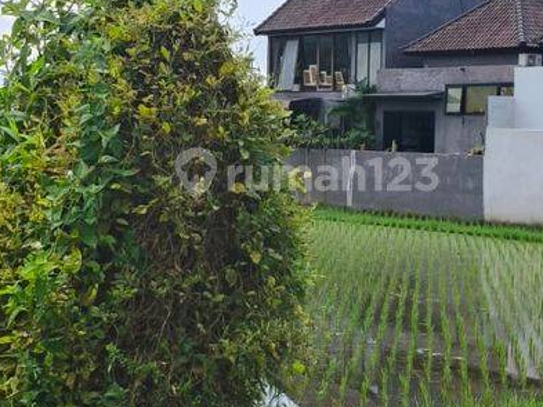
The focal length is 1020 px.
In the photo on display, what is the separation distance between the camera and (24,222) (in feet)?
10.5

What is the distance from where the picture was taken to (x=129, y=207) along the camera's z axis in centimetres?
320

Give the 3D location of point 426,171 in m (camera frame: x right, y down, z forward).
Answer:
(2.69, -0.55, 17.71)

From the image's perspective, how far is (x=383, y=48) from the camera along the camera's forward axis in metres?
28.9

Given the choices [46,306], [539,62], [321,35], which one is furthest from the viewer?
[321,35]

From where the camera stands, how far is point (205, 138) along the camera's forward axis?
329cm

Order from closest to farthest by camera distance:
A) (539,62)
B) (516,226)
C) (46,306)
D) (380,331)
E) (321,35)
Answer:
(46,306) < (380,331) < (516,226) < (539,62) < (321,35)

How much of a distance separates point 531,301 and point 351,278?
2.13 m

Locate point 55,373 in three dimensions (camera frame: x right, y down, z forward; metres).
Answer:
(-0.65, 0.51, 3.15)

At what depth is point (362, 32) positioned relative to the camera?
2947cm

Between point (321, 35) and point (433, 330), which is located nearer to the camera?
point (433, 330)

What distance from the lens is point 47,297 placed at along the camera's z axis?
122 inches

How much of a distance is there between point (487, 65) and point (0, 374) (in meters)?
24.8

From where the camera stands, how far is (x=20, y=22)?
3.52 m

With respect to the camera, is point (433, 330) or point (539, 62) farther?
point (539, 62)

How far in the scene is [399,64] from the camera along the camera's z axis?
29.3 m

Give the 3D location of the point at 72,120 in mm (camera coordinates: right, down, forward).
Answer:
(-625, -261, 3238)

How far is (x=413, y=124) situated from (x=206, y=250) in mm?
24508

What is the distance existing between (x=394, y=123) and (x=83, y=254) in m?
25.2

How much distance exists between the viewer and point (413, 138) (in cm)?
2741

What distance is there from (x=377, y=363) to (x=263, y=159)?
153 inches

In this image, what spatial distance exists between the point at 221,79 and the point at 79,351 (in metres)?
0.97

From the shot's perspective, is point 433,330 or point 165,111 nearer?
point 165,111
